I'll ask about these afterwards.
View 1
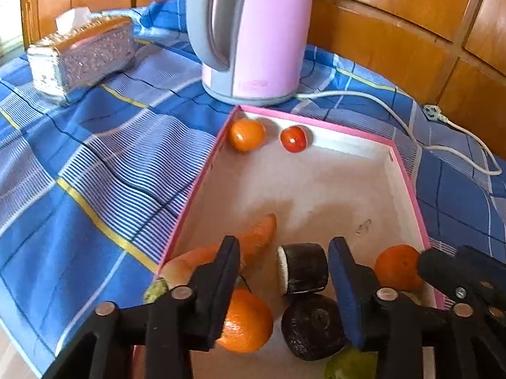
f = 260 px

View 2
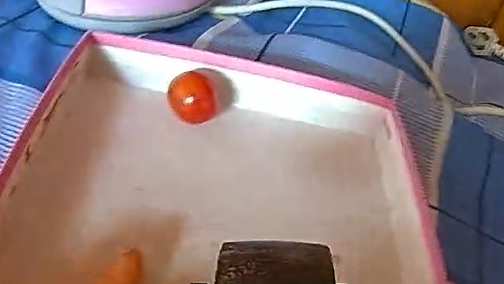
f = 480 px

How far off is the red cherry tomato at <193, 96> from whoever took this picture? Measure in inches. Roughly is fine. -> 10 inches
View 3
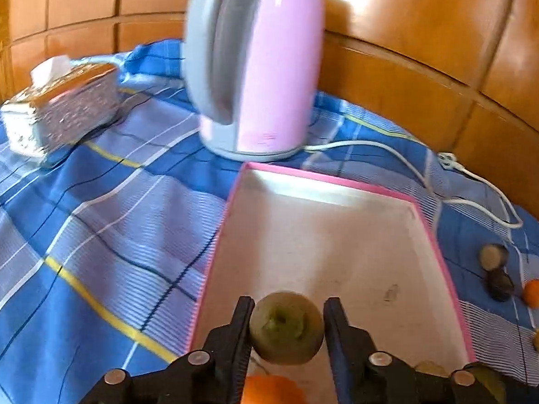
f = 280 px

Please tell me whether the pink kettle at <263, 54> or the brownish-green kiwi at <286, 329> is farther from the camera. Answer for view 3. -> The pink kettle
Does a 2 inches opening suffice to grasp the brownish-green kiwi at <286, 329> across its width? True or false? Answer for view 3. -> True
